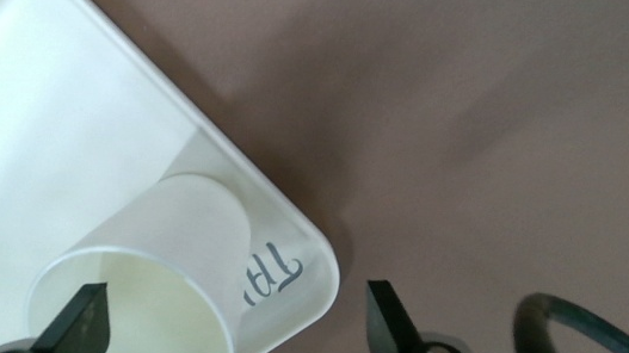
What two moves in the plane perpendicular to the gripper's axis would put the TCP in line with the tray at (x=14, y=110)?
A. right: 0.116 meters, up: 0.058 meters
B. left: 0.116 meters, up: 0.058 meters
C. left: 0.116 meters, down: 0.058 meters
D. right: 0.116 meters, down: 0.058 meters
B.
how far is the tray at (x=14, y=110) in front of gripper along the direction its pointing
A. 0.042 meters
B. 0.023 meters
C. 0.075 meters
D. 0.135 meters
C.
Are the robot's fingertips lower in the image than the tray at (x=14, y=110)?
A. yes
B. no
A.
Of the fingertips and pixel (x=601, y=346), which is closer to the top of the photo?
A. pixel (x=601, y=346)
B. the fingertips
B.
